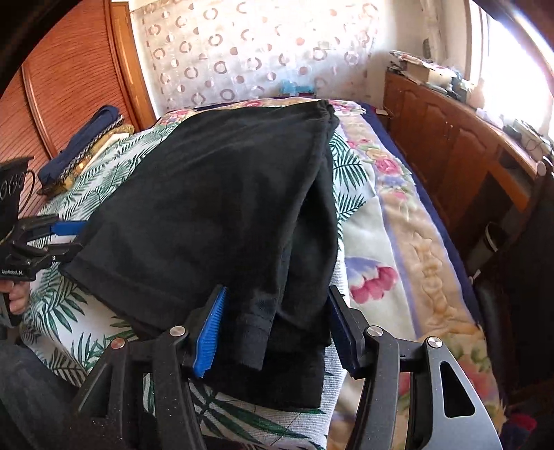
The range from the camera to the spot at pixel <218, 87> is 1.7m.
The actual distance between the spot at pixel <218, 87> and the spot at pixel <436, 166> is close to 1.9m.
Looking through the camera, the spot at pixel <210, 101> is about 1.8m away.
In this image, the depth of the spot at pixel <439, 176> is roughly 1.0m.
Between the spot at pixel <297, 74> and the spot at pixel <146, 365>, the more distant from the lens is the spot at pixel <297, 74>.
